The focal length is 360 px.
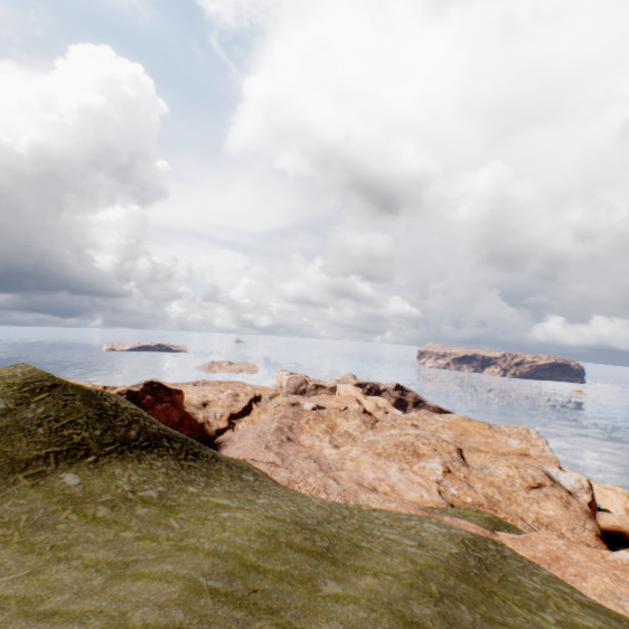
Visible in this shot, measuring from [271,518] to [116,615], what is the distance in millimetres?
11855

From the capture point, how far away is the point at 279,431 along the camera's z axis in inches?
1907

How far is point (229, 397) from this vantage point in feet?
227

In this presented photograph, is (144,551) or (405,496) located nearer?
(144,551)

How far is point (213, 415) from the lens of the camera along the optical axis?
59.3 metres

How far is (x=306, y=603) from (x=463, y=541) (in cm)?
1590

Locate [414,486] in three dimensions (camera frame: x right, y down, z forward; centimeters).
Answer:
(966, 1684, 3537)

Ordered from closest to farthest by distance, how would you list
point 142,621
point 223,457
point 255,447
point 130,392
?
1. point 142,621
2. point 223,457
3. point 130,392
4. point 255,447

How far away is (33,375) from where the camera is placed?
2588cm

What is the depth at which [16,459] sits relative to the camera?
756 inches

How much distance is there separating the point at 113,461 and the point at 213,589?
1405 centimetres

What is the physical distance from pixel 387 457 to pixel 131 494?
31.4 metres

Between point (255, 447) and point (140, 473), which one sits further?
point (255, 447)

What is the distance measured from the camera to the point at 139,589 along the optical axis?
11106mm

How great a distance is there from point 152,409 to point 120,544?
2942 cm

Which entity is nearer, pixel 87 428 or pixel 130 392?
pixel 87 428

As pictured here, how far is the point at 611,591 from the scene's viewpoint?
64.6ft

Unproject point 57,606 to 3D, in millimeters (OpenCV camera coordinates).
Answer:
(-7088, 8089, 10032)

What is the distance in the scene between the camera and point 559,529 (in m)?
33.6

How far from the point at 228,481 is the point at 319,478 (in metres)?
8.84

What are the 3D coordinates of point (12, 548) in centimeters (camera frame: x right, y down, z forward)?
(-1157, 906, 1386)

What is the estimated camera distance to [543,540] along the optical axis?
81.3ft

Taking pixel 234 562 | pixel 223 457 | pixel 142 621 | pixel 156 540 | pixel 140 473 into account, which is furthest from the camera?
pixel 223 457
